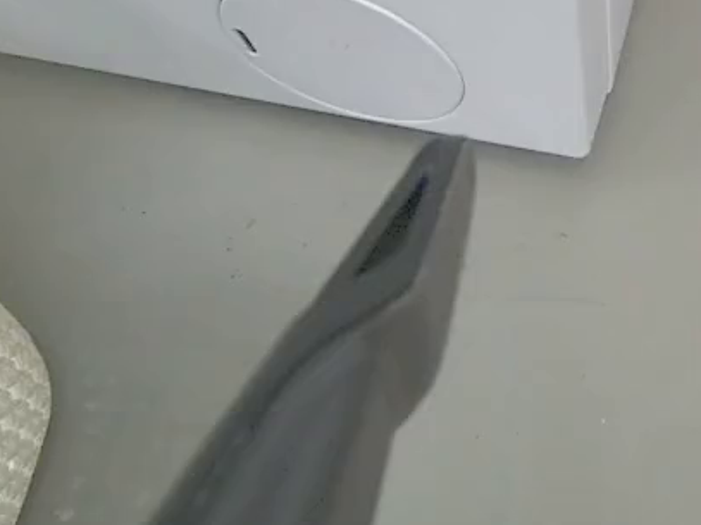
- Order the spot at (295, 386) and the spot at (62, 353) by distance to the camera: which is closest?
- That's the spot at (295, 386).
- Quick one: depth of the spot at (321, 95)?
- 0.457m.
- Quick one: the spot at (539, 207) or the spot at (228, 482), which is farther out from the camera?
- The spot at (539, 207) is further away.
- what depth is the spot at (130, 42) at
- Around 0.478m.
